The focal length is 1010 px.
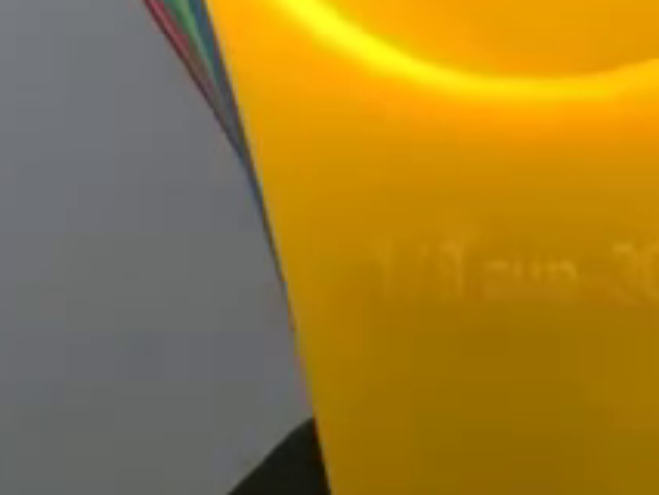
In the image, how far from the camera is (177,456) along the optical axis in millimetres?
150

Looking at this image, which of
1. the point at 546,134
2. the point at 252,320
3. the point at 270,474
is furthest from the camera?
the point at 252,320

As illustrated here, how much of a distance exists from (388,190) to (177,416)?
0.311 ft

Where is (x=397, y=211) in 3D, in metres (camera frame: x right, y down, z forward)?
(0.004, -0.002, 0.065)

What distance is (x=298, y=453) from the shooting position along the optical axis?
3.63 inches

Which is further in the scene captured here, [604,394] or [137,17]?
[137,17]

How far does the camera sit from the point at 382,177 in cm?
6.4

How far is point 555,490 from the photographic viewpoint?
70 mm

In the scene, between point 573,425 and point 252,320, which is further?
point 252,320

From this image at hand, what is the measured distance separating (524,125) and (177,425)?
0.102 m

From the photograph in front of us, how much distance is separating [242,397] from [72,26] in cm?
6.8

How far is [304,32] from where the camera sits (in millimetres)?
62

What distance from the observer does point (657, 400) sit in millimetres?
66

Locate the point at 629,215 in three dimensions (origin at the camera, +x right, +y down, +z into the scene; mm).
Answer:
(19, -2, 62)

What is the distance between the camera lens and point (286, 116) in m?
0.064

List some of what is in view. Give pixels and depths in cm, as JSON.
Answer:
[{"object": "yellow handle", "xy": [552, 450], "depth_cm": 6.9}]

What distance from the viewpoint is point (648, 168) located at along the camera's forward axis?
6.0 cm
